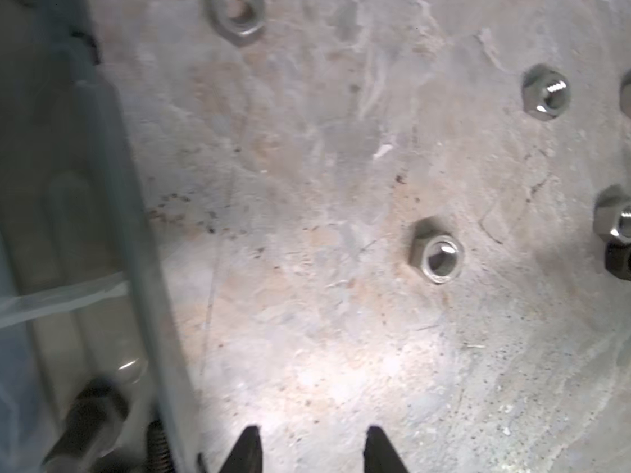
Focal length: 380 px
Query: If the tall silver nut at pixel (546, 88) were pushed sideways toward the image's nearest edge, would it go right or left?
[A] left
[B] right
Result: B
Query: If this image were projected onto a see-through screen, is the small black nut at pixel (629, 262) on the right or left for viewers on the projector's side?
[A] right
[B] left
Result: A
